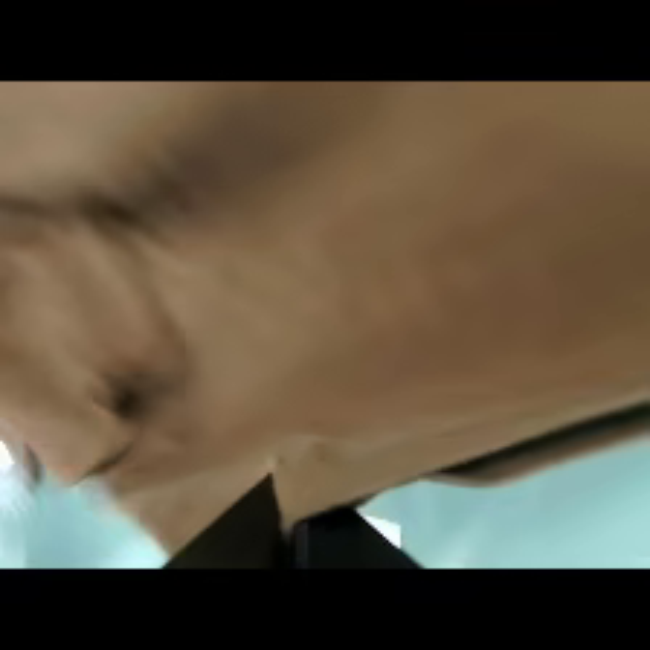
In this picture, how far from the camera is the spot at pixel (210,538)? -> Roughly 5.7 in
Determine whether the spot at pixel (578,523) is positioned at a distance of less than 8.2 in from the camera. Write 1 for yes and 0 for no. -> 0
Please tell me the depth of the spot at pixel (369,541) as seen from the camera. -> Roughly 5.6 in
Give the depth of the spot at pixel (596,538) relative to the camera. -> Roughly 11.2 in
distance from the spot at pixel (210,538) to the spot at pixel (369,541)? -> Roughly 1.4 in
